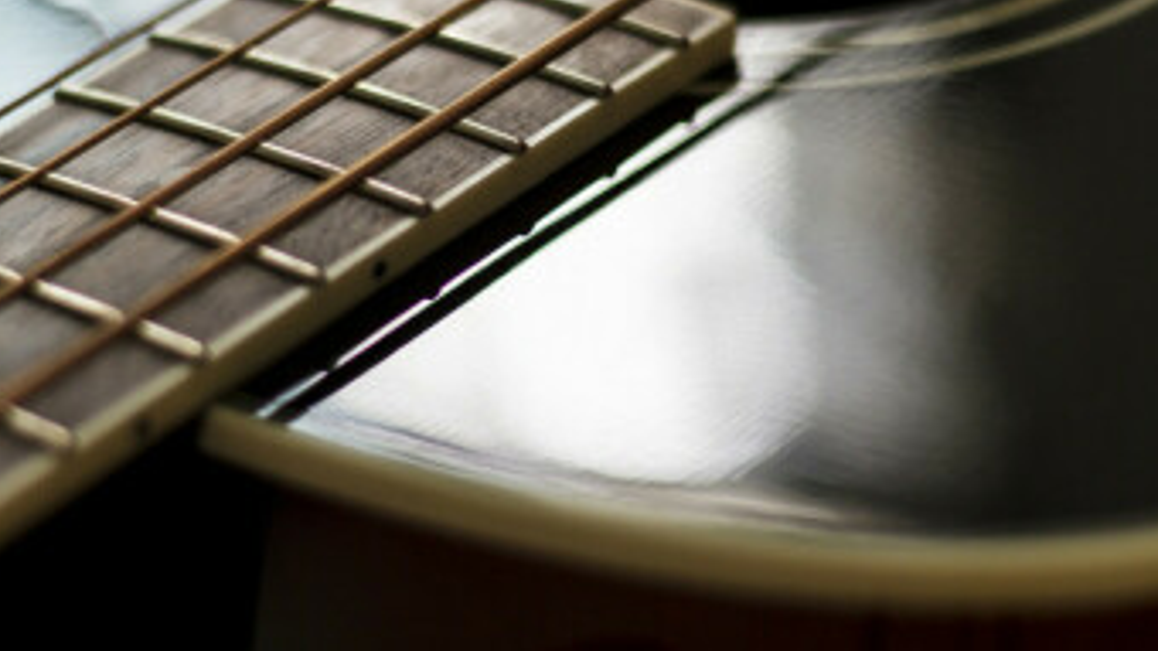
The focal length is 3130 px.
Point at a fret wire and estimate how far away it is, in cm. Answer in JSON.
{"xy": [328, 73], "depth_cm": 38.5}
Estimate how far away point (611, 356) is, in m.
0.345
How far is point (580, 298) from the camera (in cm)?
35.2
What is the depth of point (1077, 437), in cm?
32.9
